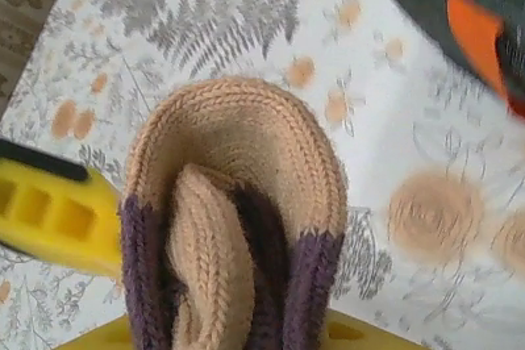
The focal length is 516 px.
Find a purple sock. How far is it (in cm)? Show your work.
Position in the image: (227, 274)
Opposite edges: (124, 268), (336, 268)
Apparent size = 336 - 124 = 212 px
Physical size ≈ 2.9 cm
Distance = focal length · physical size / apparent size = 516 · 2.9 / 212 = 7.1 cm
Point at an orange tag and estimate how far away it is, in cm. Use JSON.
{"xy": [484, 38], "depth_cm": 13.6}
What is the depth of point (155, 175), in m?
0.077
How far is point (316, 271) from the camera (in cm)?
6.9
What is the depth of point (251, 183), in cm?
8.9
